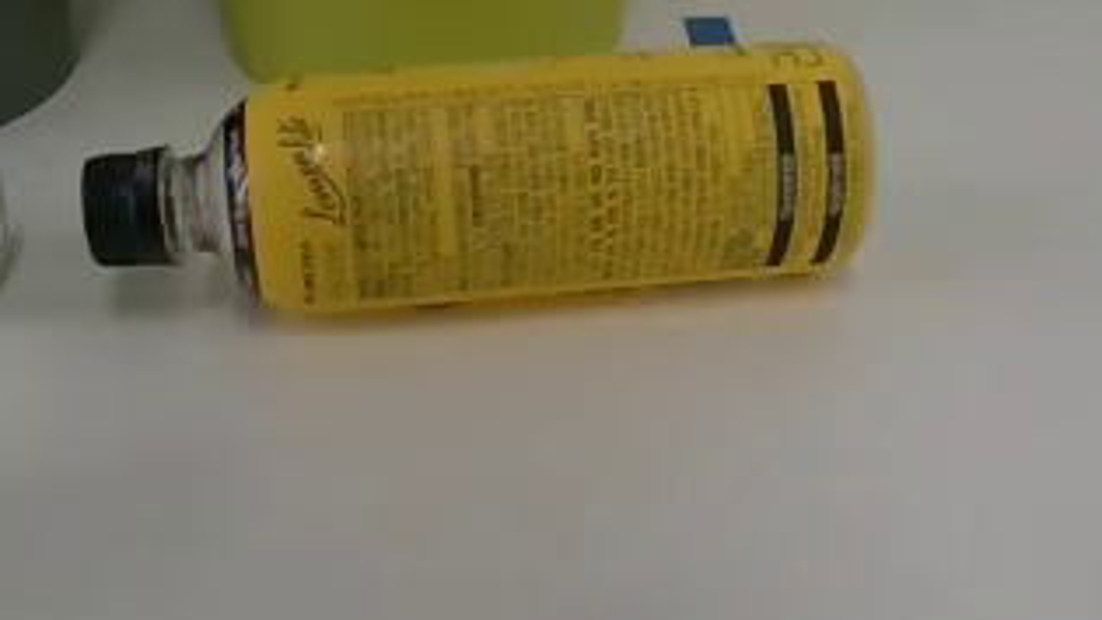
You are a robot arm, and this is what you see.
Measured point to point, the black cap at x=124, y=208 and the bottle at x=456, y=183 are 87 mm apart.
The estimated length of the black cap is 28 mm.
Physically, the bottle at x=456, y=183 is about 203 mm in length.
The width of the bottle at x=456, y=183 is 60 mm.
